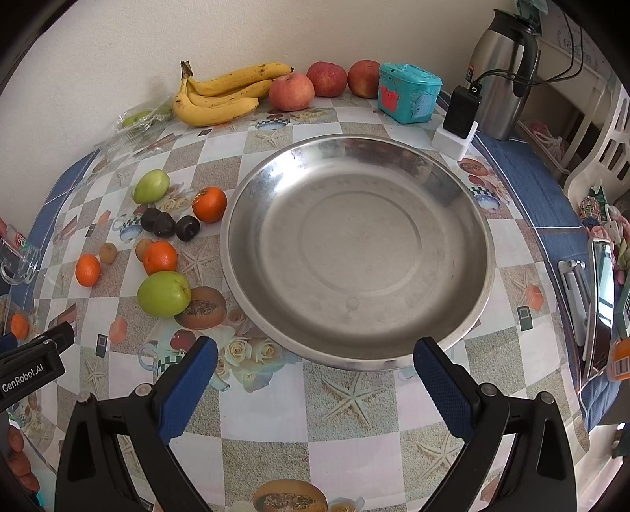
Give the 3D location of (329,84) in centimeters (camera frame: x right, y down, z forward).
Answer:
(2.7, -32.0, 32.4)

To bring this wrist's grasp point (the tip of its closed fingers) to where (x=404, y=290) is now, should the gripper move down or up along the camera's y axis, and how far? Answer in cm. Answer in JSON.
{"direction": "up", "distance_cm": 2.0}

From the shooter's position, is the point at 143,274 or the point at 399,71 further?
the point at 399,71

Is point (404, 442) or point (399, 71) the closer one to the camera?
point (404, 442)

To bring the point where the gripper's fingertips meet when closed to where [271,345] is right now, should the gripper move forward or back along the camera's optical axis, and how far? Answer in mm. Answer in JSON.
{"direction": "forward", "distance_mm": 47}

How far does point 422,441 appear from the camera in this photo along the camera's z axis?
135 millimetres

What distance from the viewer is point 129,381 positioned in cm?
16.0

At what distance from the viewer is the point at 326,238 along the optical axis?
21.7 cm

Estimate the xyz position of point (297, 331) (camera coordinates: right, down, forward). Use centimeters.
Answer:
(-1.2, 4.2, 16.6)

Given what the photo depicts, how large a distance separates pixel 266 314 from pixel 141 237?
0.20 meters

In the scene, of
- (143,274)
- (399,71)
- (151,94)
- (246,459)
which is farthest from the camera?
(151,94)

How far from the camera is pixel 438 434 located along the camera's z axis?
0.14 m

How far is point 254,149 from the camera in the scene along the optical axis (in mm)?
283

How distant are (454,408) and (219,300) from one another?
0.19 metres

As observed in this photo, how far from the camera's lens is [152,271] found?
187 mm

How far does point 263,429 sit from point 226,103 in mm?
434

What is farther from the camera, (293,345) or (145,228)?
(145,228)

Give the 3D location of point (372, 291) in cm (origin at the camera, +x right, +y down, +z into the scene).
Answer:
(4.8, 1.7, 19.3)

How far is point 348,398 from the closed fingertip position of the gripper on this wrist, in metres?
0.07

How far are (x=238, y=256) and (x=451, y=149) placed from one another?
0.30m

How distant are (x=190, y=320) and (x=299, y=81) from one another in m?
0.36

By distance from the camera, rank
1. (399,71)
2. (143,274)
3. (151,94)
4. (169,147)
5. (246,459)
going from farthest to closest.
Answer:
(151,94) → (169,147) → (399,71) → (143,274) → (246,459)

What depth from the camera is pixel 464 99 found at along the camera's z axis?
19.9 centimetres

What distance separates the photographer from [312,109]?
33.2 cm

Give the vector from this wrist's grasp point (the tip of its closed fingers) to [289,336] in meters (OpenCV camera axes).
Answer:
(-0.016, 0.005, 0.020)

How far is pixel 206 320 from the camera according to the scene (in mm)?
188

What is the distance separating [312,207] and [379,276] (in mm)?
94
